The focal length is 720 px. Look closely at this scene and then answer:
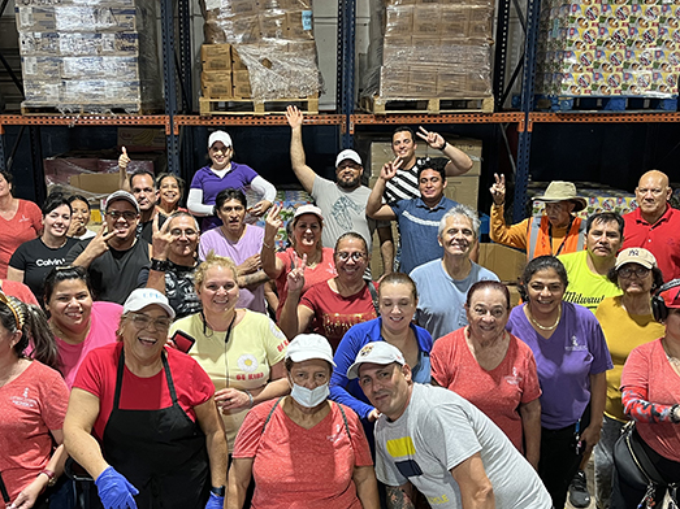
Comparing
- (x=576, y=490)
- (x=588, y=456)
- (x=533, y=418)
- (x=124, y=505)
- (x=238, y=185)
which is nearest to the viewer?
(x=124, y=505)

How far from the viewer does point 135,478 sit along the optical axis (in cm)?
324

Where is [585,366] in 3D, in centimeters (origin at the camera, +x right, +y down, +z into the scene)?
(141, 65, 426)

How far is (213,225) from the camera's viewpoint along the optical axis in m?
6.93

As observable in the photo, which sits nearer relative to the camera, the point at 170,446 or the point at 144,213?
the point at 170,446

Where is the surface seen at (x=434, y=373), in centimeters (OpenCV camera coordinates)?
(51, 65, 394)

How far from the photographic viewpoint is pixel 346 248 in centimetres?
445

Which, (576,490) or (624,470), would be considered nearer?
(624,470)

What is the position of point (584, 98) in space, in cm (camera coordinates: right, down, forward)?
(291, -187, 892)

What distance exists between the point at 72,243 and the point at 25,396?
2.28 meters

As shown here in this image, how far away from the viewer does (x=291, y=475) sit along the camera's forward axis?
3.15 m

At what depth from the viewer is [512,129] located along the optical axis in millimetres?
9646

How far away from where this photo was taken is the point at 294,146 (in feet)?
24.6

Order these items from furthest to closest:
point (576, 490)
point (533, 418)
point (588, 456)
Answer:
point (576, 490), point (588, 456), point (533, 418)

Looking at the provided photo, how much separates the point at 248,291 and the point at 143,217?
148cm

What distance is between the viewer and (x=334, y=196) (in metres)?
6.54

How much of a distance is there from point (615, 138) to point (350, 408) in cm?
843

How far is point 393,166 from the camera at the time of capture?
615 cm

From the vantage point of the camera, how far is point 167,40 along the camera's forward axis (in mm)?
8044

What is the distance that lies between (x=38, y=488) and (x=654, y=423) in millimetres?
3288

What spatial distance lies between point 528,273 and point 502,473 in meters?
1.37

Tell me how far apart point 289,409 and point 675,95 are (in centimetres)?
719
